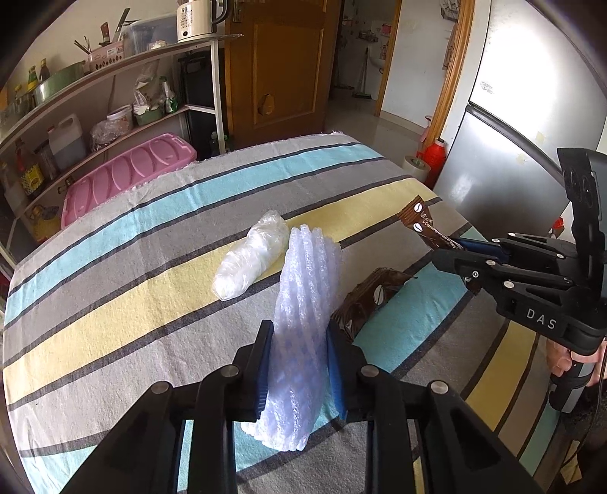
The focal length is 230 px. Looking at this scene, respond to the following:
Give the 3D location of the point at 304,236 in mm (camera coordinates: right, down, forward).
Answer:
(2, -16, 128)

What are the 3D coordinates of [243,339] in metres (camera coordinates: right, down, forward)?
(-0.036, 0.046, 0.137)

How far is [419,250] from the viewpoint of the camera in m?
0.19

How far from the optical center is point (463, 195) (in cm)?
66.6

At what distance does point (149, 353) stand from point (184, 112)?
48.68 inches

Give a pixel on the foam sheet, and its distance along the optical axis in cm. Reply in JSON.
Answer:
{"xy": [303, 319], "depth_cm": 10.0}

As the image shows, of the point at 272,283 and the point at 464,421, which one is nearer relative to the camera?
the point at 464,421

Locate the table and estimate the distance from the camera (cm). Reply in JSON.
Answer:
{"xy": [113, 266], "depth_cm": 15.9}

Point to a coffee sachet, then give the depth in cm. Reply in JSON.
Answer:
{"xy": [364, 300], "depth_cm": 14.2}

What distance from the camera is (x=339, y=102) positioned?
2.34 metres

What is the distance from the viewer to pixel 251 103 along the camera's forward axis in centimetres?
93.9

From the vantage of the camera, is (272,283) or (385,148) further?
(385,148)

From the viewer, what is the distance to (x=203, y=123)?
910mm

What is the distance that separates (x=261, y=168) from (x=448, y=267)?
0.22 meters

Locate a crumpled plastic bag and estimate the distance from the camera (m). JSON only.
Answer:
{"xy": [249, 258], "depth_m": 0.151}

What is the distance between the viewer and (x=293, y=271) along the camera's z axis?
4.76 inches

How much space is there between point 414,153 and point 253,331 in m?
1.97

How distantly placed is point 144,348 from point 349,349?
13.1cm

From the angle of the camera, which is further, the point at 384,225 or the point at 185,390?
the point at 384,225

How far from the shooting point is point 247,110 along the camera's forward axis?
0.95 meters

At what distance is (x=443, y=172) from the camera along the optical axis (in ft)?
2.23
